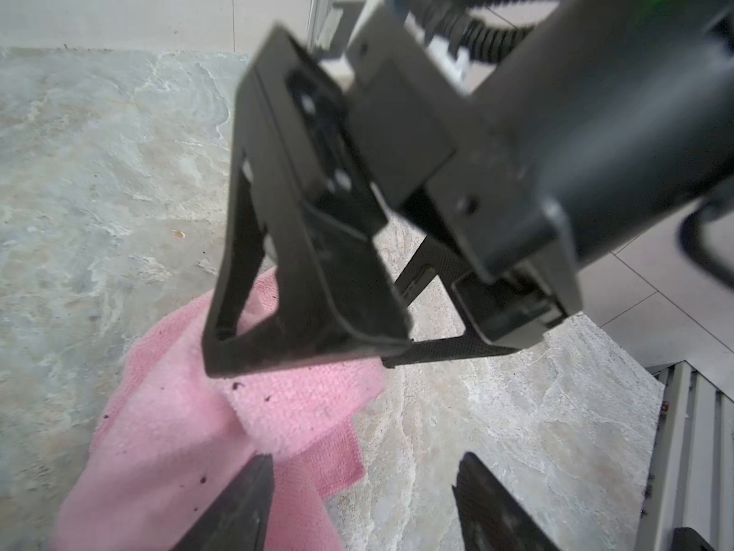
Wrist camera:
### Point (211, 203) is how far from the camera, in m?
0.287 meters.

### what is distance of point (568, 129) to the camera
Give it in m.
0.066 meters.

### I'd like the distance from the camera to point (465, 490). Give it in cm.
8.4 centimeters.

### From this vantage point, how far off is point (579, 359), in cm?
31.8 centimeters.

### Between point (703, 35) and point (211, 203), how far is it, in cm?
30.8 centimeters.

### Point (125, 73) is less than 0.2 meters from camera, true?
No.

